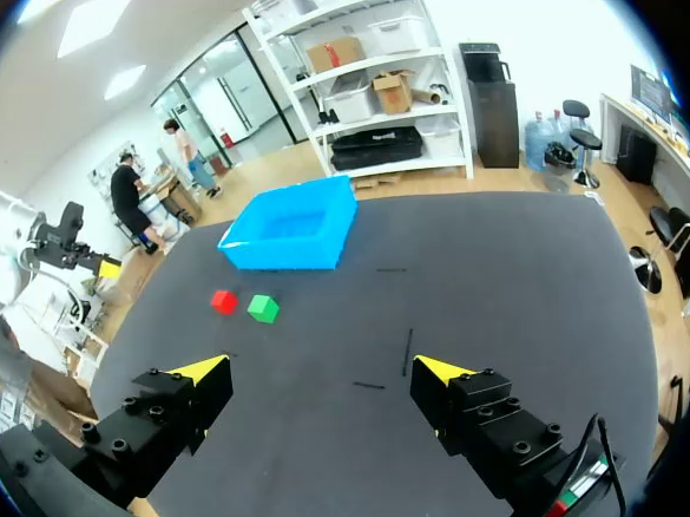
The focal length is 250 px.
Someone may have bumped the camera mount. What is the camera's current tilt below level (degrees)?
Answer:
42
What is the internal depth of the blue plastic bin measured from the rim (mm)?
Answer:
71
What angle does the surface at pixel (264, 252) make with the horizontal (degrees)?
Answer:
87
